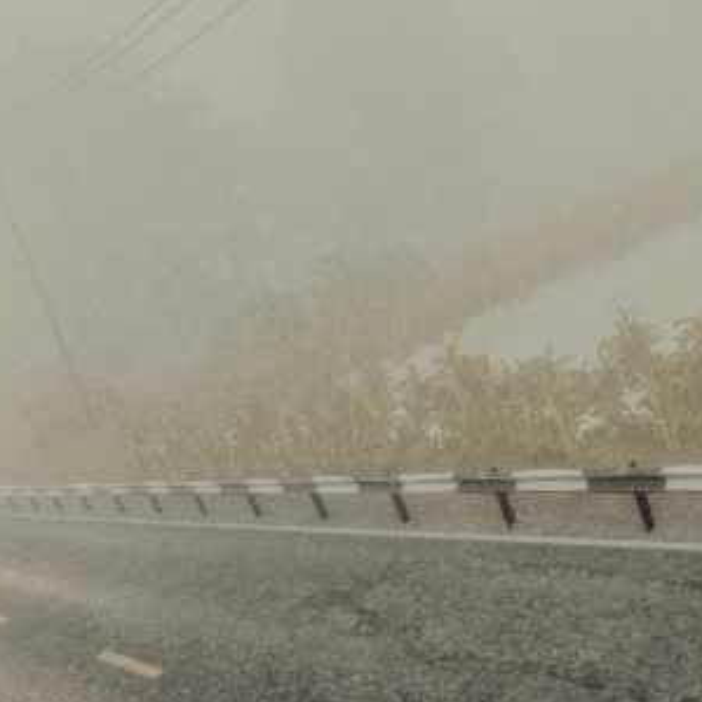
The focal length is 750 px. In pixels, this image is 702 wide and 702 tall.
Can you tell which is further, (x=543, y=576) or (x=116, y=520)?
(x=116, y=520)

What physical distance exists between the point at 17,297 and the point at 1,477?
66.6ft

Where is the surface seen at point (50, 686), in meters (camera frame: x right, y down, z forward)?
(-4.19, 4.73, 10.18)

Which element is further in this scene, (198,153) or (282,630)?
(198,153)

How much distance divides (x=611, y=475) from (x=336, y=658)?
12.2 feet

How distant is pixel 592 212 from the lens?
27.9 m

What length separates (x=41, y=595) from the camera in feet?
46.7

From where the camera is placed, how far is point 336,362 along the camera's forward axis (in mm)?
24862

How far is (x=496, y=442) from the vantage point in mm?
12940

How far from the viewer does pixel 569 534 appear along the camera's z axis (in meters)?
9.07

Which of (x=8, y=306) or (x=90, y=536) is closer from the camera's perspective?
(x=90, y=536)

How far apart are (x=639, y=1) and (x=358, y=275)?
114ft

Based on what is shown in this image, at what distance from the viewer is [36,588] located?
1477 cm

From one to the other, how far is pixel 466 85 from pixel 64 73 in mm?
21486

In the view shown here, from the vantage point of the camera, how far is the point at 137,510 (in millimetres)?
18471

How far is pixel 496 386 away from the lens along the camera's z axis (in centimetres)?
1455

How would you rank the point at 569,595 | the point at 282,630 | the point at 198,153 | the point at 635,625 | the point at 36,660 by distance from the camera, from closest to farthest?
the point at 635,625 < the point at 569,595 < the point at 282,630 < the point at 36,660 < the point at 198,153

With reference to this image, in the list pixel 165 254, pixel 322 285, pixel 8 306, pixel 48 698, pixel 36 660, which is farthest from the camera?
pixel 8 306

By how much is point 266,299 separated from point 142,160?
482 inches

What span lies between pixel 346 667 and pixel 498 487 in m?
3.13
